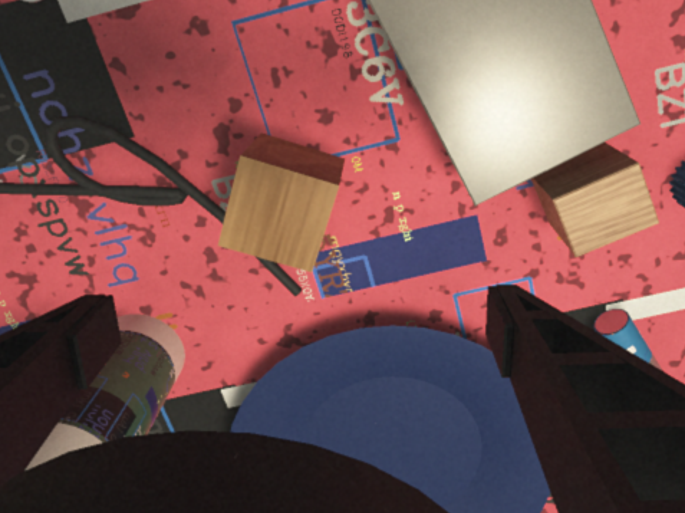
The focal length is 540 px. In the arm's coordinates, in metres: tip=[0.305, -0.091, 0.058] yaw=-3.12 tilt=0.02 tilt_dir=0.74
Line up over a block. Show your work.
Block: at (282, 201)
Spot straight below the gripper: (341, 157)
Gap right in the picture ≈ -0.022 m
Gap up in the picture ≈ -0.008 m
Picture right, in the arm's axes = (cos(yaw), sin(yaw)) = (cos(-3.12), sin(-3.12)) = (-1.000, -0.022)
Picture up, in the arm's axes = (-sin(yaw), cos(yaw)) = (0.022, -1.000)
Move = gap right * picture right + gap up * picture up = -0.022 * (-1.000, -0.022) + (-0.008) * (0.022, -1.000) = (0.022, 0.008) m
Target = tip + move = (0.305, -0.091) + (0.022, 0.008) = (0.327, -0.083) m
Length of the move = sqrt(0.022^2 + 0.008^2) = 0.023 m
Lined up before the move (within 0.02 m)? 0.023 >= 0.02, so no
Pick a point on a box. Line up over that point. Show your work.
Box: at (500, 36)
Spot straight below the gripper: (341, 157)
Gap right in the picture ≈ 0.063 m
Gap up in the picture ≈ 0.056 m
Picture right, in the arm's axes = (cos(yaw), sin(yaw)) = (cos(-3.12), sin(-3.12)) = (-1.000, -0.022)
Picture up, in the arm's axes = (-sin(yaw), cos(yaw)) = (0.022, -1.000)
Move = gap right * picture right + gap up * picture up = 0.063 * (-1.000, -0.022) + 0.056 * (0.022, -1.000) = (-0.062, -0.057) m
Target = tip + move = (0.305, -0.091) + (-0.062, -0.057) = (0.243, -0.148) m
Length of the move = sqrt((-0.062)^2 + (-0.057)^2) = 0.084 m
Lined up before the move (within 0.02 m)? 0.084 >= 0.02, so no
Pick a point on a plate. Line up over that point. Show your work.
Plate: at (409, 418)
Spot straight below the gripper: (341, 157)
Gap right in the picture ≈ 0.032 m
Gap up in the picture ≈ -0.148 m
Picture right, in the arm's axes = (cos(yaw), sin(yaw)) = (cos(-3.12), sin(-3.12)) = (-1.000, -0.022)
Picture up, in the arm's axes = (-sin(yaw), cos(yaw)) = (0.022, -1.000)
Move = gap right * picture right + gap up * picture up = 0.032 * (-1.000, -0.022) + (-0.148) * (0.022, -1.000) = (-0.035, 0.147) m
Target = tip + move = (0.305, -0.091) + (-0.035, 0.147) = (0.270, 0.056) m
Length of the move = sqrt((-0.035)^2 + 0.147^2) = 0.151 m
Lined up before the move (within 0.02 m)? 0.151 >= 0.02, so no
